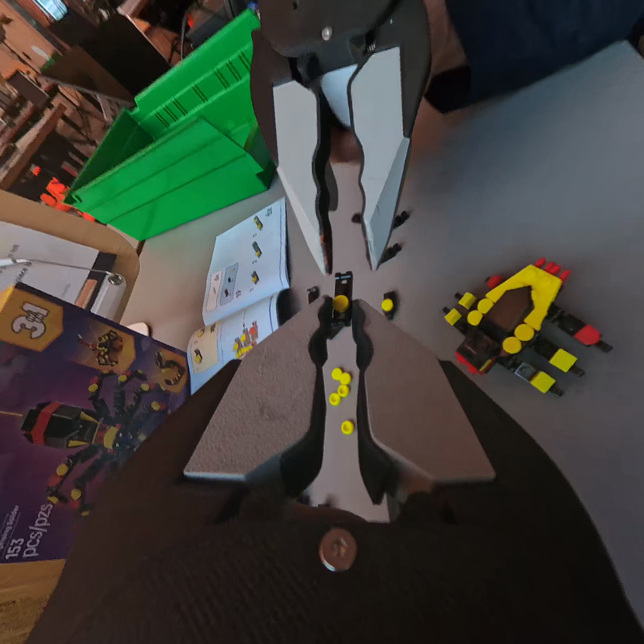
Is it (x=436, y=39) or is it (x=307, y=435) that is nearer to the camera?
(x=307, y=435)

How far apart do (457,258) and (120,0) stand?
4107 millimetres

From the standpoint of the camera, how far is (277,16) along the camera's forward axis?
0.167m

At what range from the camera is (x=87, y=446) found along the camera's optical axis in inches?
8.19

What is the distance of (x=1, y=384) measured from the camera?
0.604 feet

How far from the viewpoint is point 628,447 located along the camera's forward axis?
0.413 ft

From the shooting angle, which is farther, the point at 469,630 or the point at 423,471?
the point at 423,471

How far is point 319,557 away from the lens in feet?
0.158

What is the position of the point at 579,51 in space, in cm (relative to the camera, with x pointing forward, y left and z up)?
(22.6, -19.1, 19.9)

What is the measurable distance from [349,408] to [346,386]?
1.5 centimetres

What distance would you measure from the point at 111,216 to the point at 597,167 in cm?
54.8

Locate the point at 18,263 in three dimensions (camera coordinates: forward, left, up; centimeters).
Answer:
(29.7, 26.5, 5.0)

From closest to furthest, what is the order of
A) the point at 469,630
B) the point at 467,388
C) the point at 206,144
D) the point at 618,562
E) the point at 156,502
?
the point at 469,630
the point at 156,502
the point at 467,388
the point at 618,562
the point at 206,144

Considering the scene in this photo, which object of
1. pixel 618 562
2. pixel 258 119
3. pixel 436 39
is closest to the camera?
pixel 618 562

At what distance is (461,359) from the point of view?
0.166 m

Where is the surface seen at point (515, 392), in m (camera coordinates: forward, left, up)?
(0.158, -0.103, -0.038)

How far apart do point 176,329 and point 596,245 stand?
0.371 meters

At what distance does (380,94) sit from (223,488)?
0.176 meters

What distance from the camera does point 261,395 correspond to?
0.084m

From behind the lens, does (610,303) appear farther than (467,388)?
Yes

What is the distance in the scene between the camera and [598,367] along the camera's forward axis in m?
0.144

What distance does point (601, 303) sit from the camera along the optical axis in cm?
15.5

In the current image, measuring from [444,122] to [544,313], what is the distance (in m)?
0.226
